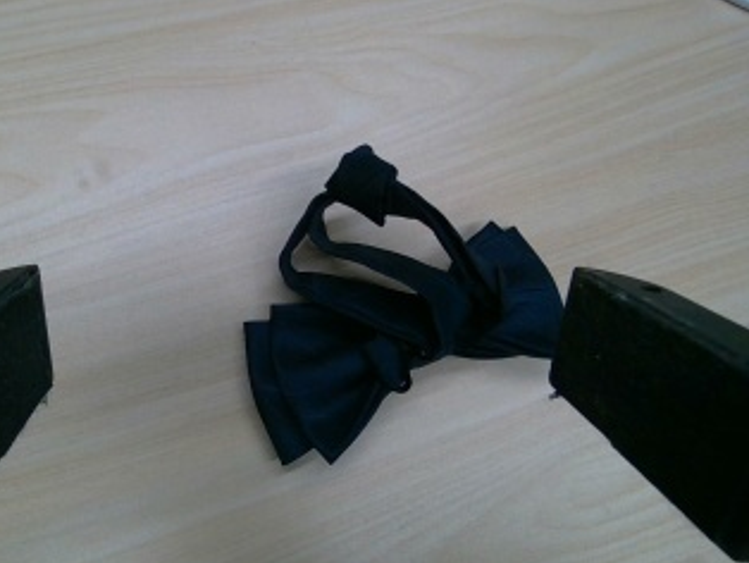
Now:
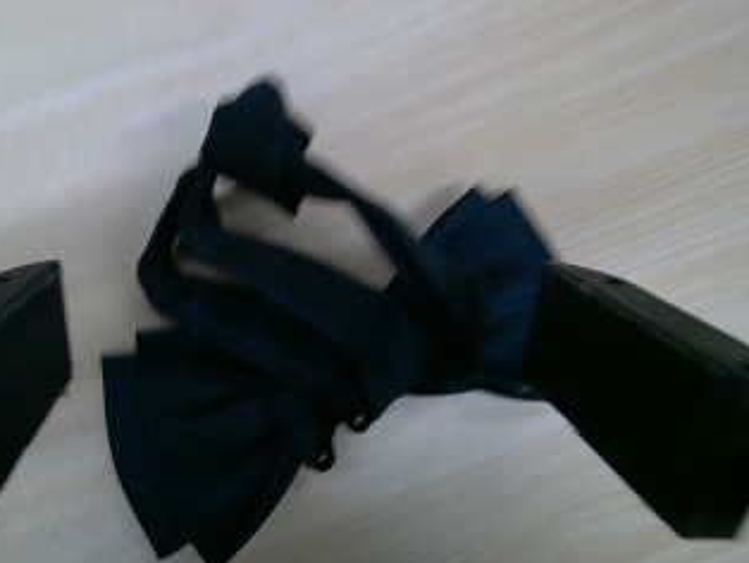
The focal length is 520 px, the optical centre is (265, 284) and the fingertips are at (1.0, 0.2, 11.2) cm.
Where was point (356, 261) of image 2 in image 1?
[423, 257]
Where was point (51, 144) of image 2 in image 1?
[212, 186]
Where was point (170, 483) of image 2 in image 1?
[295, 407]
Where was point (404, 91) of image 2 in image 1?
[440, 163]
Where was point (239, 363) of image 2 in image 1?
[343, 326]
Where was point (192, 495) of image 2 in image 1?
[310, 416]
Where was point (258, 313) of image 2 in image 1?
[358, 291]
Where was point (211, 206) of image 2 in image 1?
[323, 226]
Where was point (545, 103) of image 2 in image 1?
[531, 175]
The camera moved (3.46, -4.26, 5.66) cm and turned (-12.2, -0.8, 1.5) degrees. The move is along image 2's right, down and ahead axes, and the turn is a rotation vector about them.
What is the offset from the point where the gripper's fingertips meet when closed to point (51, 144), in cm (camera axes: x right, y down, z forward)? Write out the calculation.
In image 1: (212, 186)
Lens distortion: small
Without the rotation = (212, 186) rotated by (12.2, 0.8, -1.5) degrees = (212, 66)
Shift in x = 212 - 51 = 161 px
Pixels from centre = 212 - 265 = -53 px
Depth = (focal length * move right - pixels from centre * move ahead) / shift = (520 * 3.46 - (-53) * 5.66) / 161 = (1799.2 - (-299.98)) / 161 = 2099.18 / 161 = 13.0 cm
Right of the camera = (x - centre x) * depth / focal length = (51 - 265) * 13.0 / 520 = -5.3 cm
Down from the camera = (y - centre y) * depth / focal length = (144 - 284) * 13.0 / 520 = -3.5 cm
Offset = (right, down, depth) - fingertips = (-5.3, -3.5, 13.0) - (1.0, 0.2, 11.2) = (-6.3, -3.7, 1.8) cm
If I closed now, would that point be between the fingertips? no
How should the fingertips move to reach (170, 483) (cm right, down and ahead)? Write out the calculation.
In image 1: (295, 407)
Lens distortion: small
Without the rotation = (295, 407) rotated by (12.2, 0.8, -1.5) degrees = (303, 293)
Shift in y = 293 - 483 = -190 px
Pixels from centre = 293 - 284 = 9 px
Depth = (focal length * move down - pixels from centre * move ahead) / shift = (520 * (-4.26) - 9 * 5.66) / (-190) = (-2215.2 - 50.94) / (-190) = -2266.14 / (-190) = 11.9 cm
Right of the camera = (x - centre x) * depth / focal length = (170 - 265) * 11.9 / 520 = -2.2 cm
Down from the camera = (y - centre y) * depth / focal length = (483 - 284) * 11.9 / 520 = 4.6 cm
Offset = (right, down, depth) - fingertips = (-2.2, 4.6, 11.9) - (1.0, 0.2, 11.2) = (-3.2, 4.4, 0.7) cm
If I closed now, would that point be between the fingertips? no
